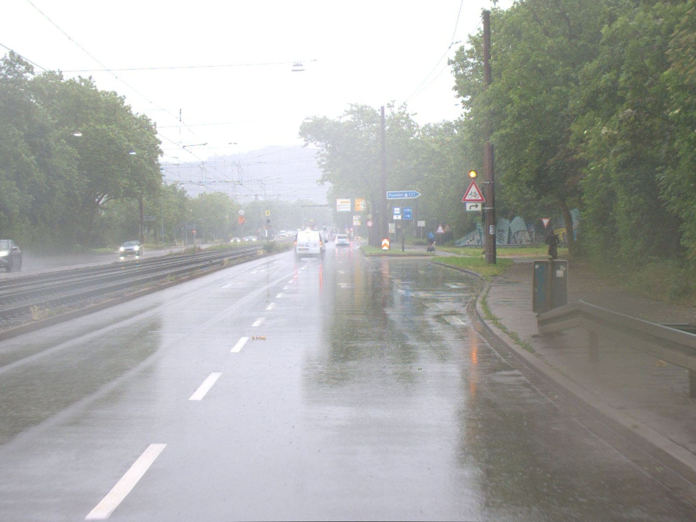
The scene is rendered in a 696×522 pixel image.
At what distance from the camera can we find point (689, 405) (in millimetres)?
12735

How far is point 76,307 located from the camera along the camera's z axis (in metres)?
28.5

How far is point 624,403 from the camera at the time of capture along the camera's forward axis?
1325 cm

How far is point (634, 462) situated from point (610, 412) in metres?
2.40

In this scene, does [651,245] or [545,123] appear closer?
[651,245]

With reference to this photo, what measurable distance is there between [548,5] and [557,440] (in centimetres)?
4904

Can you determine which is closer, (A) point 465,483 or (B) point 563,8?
(A) point 465,483

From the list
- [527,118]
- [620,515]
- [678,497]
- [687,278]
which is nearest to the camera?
[620,515]

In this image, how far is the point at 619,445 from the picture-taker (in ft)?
36.5

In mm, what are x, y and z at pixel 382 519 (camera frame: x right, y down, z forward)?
(189, 1421, 8258)

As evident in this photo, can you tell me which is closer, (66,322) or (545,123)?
(66,322)

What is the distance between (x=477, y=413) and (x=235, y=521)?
202ft

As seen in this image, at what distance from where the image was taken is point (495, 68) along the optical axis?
76.4 meters

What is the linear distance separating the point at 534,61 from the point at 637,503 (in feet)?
182

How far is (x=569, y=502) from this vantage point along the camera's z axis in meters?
8.74

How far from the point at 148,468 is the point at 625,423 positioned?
3.93 m

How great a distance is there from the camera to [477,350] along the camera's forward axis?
69444 millimetres

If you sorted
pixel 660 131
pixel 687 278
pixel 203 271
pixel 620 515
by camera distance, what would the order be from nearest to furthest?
pixel 620 515 → pixel 687 278 → pixel 660 131 → pixel 203 271

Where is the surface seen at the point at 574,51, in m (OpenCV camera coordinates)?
(9.60, -8.80, 63.05)

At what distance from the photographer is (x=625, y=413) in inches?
494

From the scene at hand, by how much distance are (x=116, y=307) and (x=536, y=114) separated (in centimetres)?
3305

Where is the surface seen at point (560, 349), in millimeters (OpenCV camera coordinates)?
(2736, 1131, 19217)

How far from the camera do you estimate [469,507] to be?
8665 millimetres
